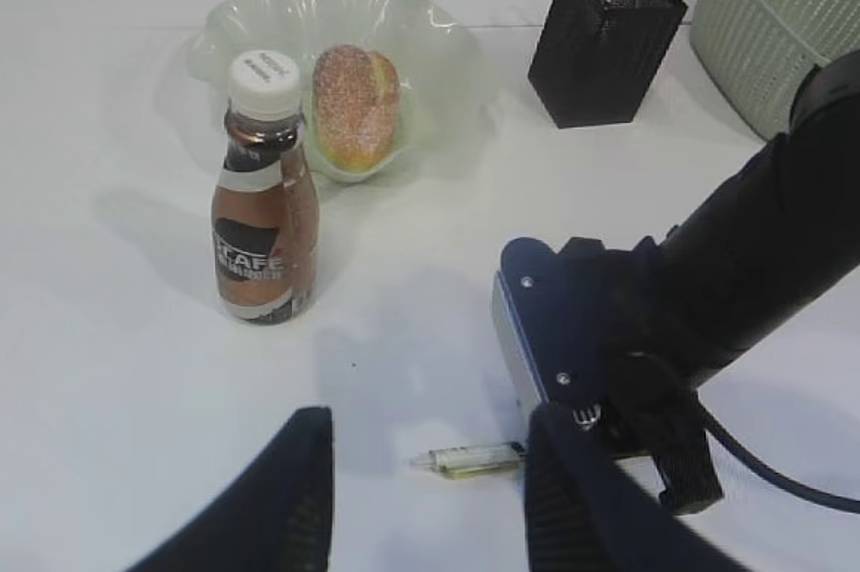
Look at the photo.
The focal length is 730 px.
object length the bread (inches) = 3.5
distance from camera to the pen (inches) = 15.8
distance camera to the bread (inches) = 19.4
